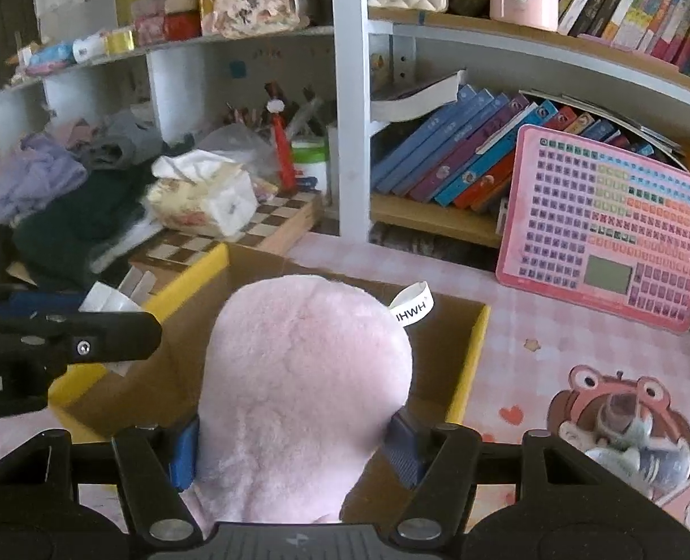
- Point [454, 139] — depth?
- 58 cm
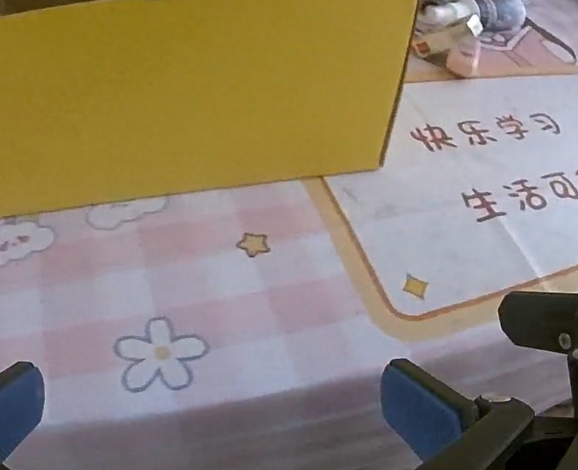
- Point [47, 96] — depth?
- 23 cm
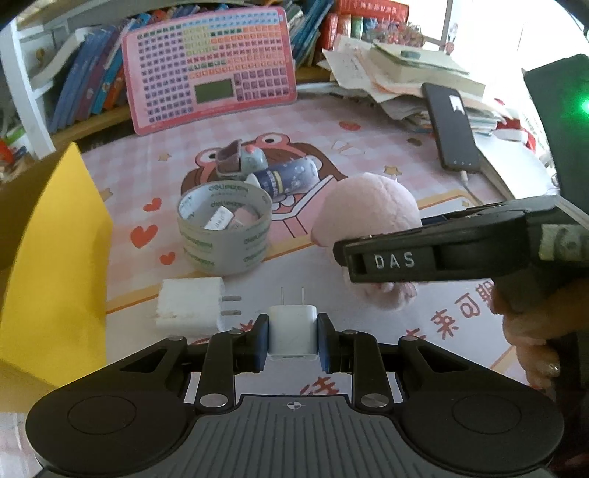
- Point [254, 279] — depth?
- 24 cm
